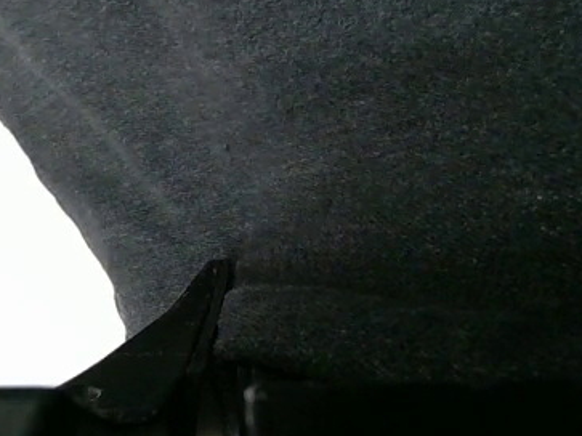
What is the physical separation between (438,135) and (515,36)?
0.018 m

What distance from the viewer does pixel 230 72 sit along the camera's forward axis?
111 mm

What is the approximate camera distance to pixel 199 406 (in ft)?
0.277

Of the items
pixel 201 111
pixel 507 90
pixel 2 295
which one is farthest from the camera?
pixel 2 295

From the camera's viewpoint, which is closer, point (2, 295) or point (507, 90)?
point (507, 90)

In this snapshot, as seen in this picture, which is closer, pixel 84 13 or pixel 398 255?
pixel 398 255

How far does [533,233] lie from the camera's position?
88 mm

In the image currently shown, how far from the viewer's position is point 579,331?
0.086 metres

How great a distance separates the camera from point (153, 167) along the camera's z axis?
5.35 inches

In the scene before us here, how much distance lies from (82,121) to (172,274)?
0.137 ft

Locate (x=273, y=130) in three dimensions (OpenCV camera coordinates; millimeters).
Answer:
(-3, -15, 110)

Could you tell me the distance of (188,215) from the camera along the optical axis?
134 mm

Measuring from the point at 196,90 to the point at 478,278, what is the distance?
62mm

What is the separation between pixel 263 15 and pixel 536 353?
0.212ft

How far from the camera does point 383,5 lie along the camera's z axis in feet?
0.292

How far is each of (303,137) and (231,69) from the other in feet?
0.059

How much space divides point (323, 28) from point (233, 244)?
49 millimetres

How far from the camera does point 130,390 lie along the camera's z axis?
7.4 cm

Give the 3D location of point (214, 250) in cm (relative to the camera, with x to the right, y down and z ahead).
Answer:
(-1.6, 0.7, 13.3)

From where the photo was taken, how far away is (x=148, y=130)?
132 mm

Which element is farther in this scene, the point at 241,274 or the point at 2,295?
the point at 2,295

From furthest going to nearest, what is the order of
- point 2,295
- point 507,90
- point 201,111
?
point 2,295, point 201,111, point 507,90

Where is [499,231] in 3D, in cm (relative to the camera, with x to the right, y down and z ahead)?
(2.9, 0.2, 9.0)
